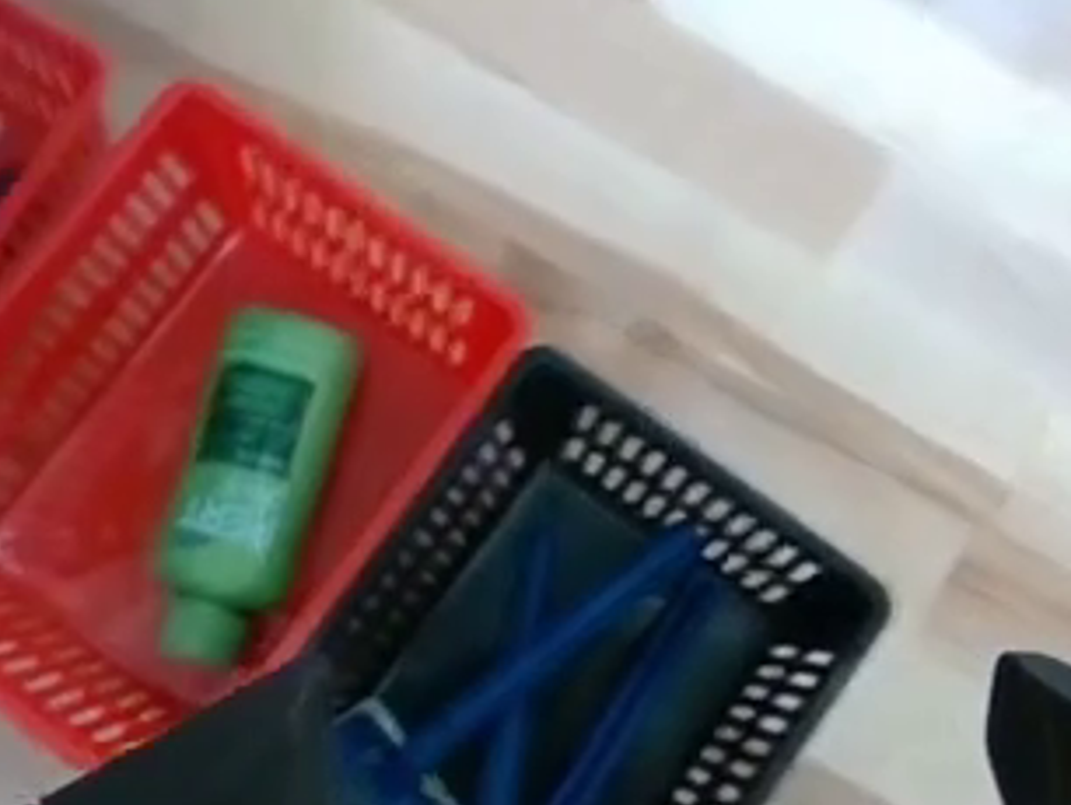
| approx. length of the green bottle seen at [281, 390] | 4 inches |
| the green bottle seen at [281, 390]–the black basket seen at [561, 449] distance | 3 inches |
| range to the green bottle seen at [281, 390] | 12 inches |
